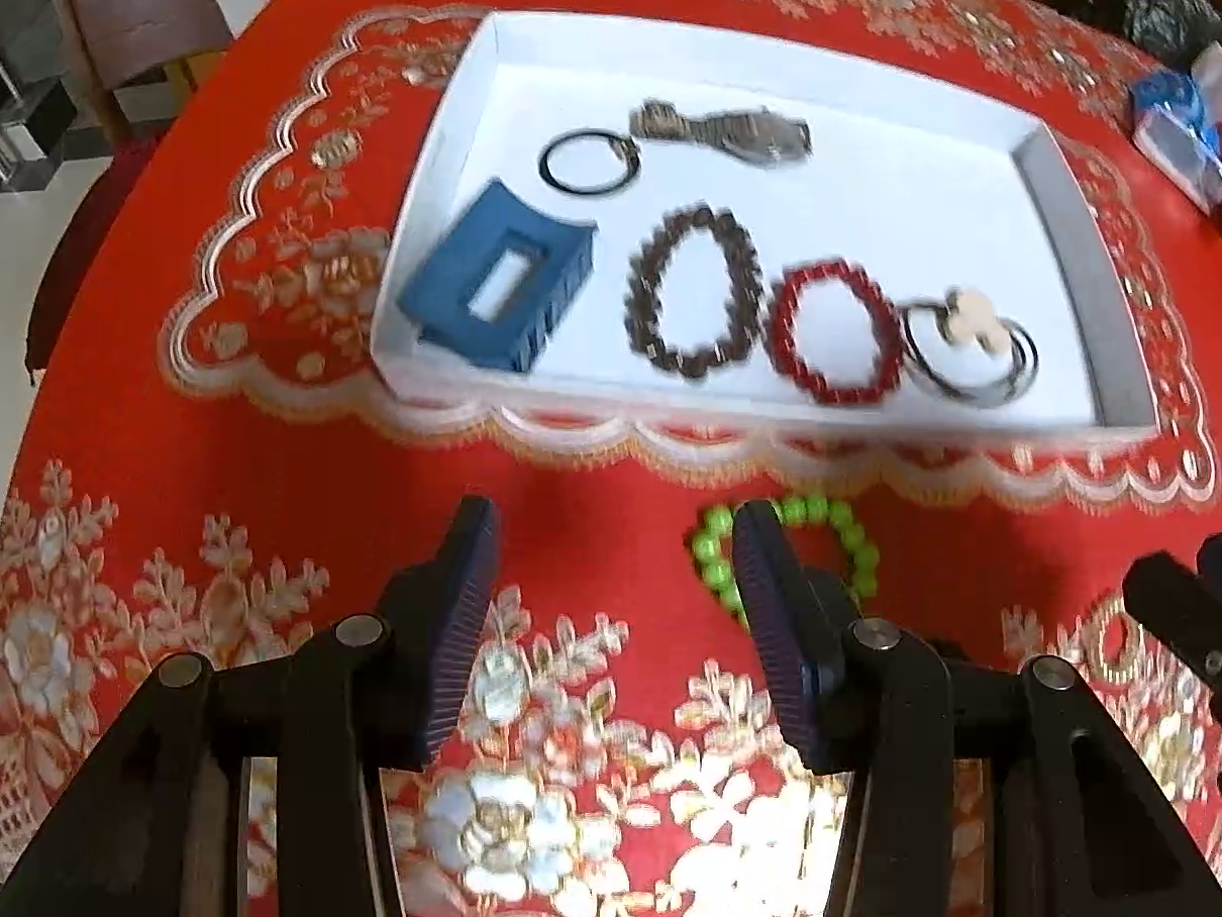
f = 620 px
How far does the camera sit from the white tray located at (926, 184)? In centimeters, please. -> 29.5 centimeters
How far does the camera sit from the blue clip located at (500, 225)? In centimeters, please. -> 22.4 centimeters
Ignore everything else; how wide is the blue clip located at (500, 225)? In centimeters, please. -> 5.2 centimeters
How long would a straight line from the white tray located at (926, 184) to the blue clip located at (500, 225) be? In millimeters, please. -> 227 millimeters
